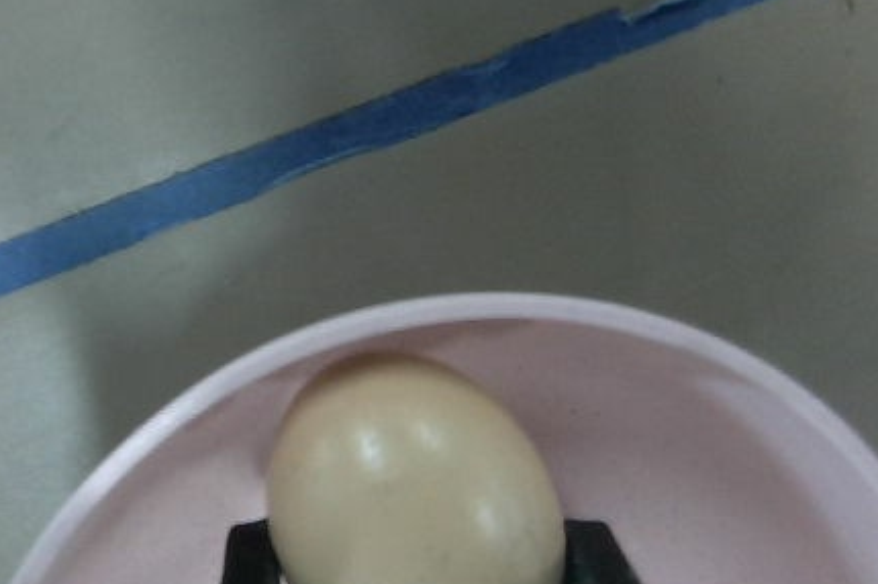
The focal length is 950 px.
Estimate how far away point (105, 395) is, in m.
0.192
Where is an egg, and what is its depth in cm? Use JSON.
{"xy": [417, 536], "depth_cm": 14.8}
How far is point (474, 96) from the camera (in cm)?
19.4
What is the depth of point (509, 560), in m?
0.148
